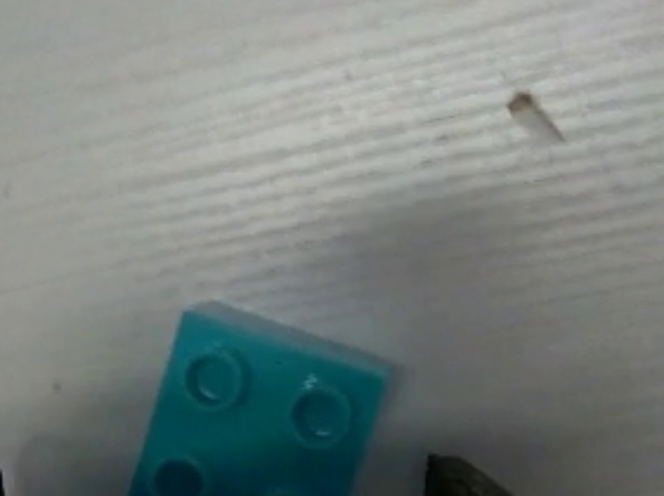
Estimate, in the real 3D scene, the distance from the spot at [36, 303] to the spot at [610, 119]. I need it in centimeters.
9.7
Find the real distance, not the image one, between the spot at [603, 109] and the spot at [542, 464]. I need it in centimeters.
5.5
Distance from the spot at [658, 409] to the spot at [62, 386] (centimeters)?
9.7
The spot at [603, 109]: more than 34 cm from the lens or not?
nope
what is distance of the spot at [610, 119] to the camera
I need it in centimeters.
14.6
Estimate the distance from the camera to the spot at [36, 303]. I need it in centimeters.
15.6
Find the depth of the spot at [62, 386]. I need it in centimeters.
15.6
